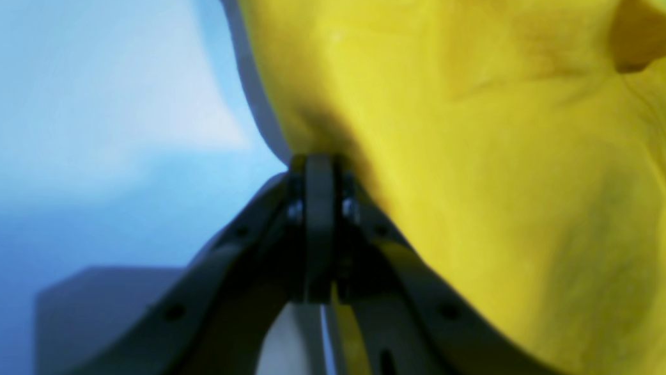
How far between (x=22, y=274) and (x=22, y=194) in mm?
24

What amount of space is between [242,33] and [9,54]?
0.233 feet

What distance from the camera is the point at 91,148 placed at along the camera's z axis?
0.347 feet

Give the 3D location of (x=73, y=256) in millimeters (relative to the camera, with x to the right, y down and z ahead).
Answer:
(-81, 21, 102)

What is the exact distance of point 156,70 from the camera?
0.113 meters

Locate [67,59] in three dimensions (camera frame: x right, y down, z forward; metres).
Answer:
(-0.083, -0.040, 0.105)

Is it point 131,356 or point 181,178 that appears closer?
point 131,356

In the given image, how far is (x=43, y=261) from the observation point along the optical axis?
100 mm

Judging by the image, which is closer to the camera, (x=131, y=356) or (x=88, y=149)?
(x=131, y=356)

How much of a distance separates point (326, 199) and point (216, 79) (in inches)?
2.35

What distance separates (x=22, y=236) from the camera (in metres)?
0.099

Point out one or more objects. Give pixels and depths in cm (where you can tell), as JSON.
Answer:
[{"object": "t-shirt", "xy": [475, 125]}, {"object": "table", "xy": [28, 93], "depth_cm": 10.2}]

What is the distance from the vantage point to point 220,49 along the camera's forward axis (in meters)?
0.119

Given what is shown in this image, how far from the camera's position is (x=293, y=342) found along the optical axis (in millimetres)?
120

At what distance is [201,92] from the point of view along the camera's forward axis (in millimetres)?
117

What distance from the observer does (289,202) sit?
9.6cm

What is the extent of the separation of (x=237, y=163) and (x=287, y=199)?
0.104 ft
